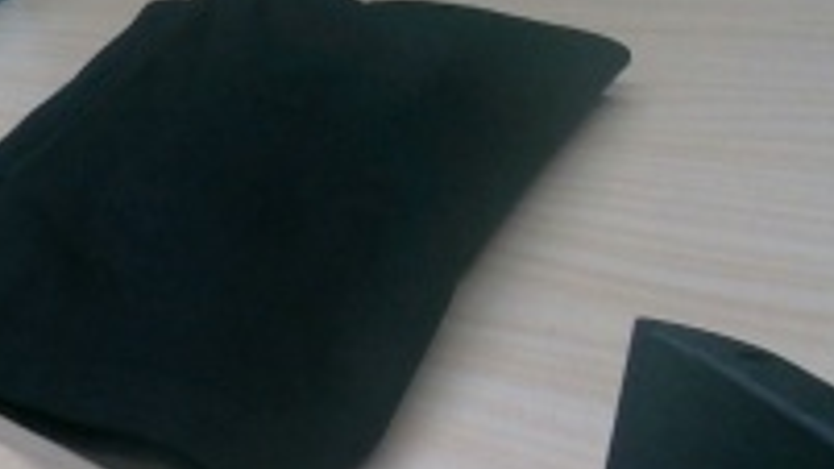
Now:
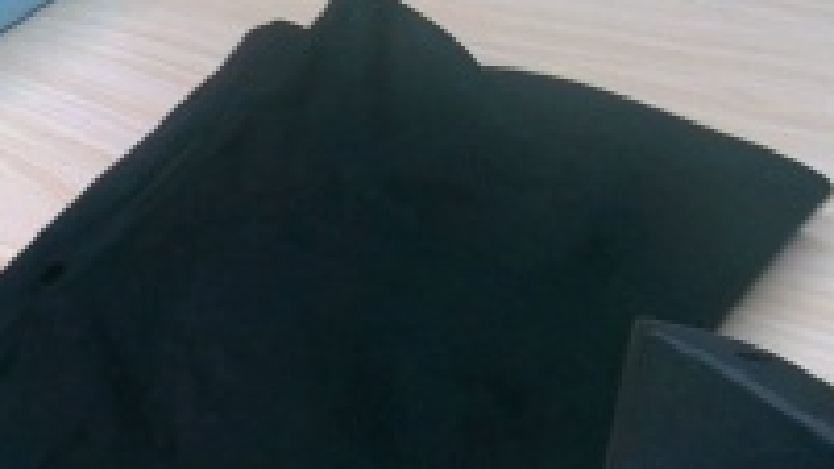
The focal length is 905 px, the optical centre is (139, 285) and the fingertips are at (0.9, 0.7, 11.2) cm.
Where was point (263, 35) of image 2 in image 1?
[158, 6]
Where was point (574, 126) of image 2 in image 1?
[422, 27]
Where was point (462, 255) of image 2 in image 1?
[341, 118]
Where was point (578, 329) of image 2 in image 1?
[437, 150]
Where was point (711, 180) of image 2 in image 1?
[533, 48]
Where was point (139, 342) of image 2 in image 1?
[75, 215]
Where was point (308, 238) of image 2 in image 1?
[213, 126]
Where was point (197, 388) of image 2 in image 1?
[128, 236]
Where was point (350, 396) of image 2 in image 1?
[258, 218]
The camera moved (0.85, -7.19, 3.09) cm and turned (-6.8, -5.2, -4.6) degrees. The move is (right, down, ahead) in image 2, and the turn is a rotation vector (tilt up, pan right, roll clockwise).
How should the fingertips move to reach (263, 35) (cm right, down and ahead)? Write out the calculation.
In image 1: (158, 6)
Lens distortion: small
Corrected for the turn = (158, 6) rotated by (6.8, 5.2, 4.6) degrees = (271, -113)
Parallax in y = -113 - 35 = -148 px
Pixels from centre = -113 - 285 = -398 px
Depth = (focal length · move down - pixels from centre · move ahead) / parallax = (905 · (-7.19) - (-398) · 3.09) / (-148) = (-6506.95 - (-1229.82)) / (-148) = -5277.13 / (-148) = 35.7 cm
Right of the camera = (x - centre x) · depth / focal length = (263 - 139) · 35.7 / 905 = 4.9 cm
Down from the camera = (y - centre y) · depth / focal length = (35 - 285) · 35.7 / 905 = -9.9 cm
From the fingertips = (right, down, depth) - fingertips = (4.9, -9.9, 35.7) - (0.9, 0.7, 11.2) = (4.0, -10.6, 24.5) cm
If I closed now, would that point be between the fingertips? no
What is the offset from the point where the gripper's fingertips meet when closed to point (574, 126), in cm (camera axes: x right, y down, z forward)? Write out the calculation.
In image 1: (422, 27)
Lens distortion: small
Corrected for the turn = (422, 27) rotated by (6.8, 5.2, 4.6) degrees = (555, -76)
Parallax in y = -76 - 126 = -202 px
Pixels from centre = -76 - 285 = -361 px
Depth = (focal length · move down - pixels from centre · move ahead) / parallax = (905 · (-7.19) - (-361) · 3.09) / (-202) = (-6506.95 - (-1115.49)) / (-202) = -5391.46 / (-202) = 26.7 cm
Right of the camera = (x - centre x) · depth / focal length = (574 - 139) · 26.7 / 905 = 12.8 cm
Down from the camera = (y - centre y) · depth / focal length = (126 - 285) · 26.7 / 905 = -4.7 cm
From the fingertips = (right, down, depth) - fingertips = (12.8, -4.7, 26.7) - (0.9, 0.7, 11.2) = (11.9, -5.4, 15.5) cm
If I closed now, would that point be between the fingertips? no
